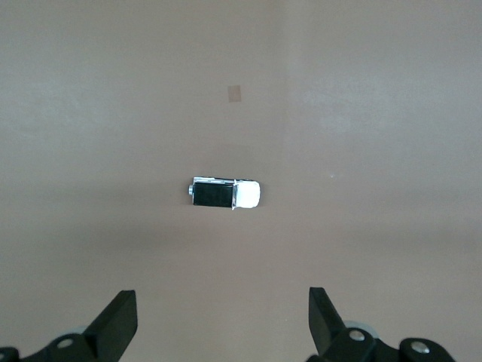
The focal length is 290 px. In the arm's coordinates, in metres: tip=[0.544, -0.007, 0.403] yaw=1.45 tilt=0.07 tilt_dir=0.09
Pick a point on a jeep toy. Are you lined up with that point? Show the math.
Jeep toy: at (224, 194)
Spot straight below the gripper: (234, 186)
Gap right in the image ~ -0.020 m
Gap up in the image ~ -0.012 m
Image right, in the arm's axes = (cos(yaw), sin(yaw)) = (cos(1.45), sin(1.45)) = (0.121, 0.993)
Image up, in the arm's axes = (-sin(yaw), cos(yaw)) = (-0.993, 0.121)
Move = gap right * image right + gap up * image up = -0.020 * (0.121, 0.993) + (-0.012) * (-0.993, 0.121) = (0.009, -0.021) m
Goal = tip + move = (0.544, -0.007) + (0.009, -0.021) = (0.553, -0.028) m
Distance to move = sqrt(0.009**2 + (-0.021)**2) = 0.023 m
Lined up (within 0.02 m)? 0.023 >= 0.02, so no
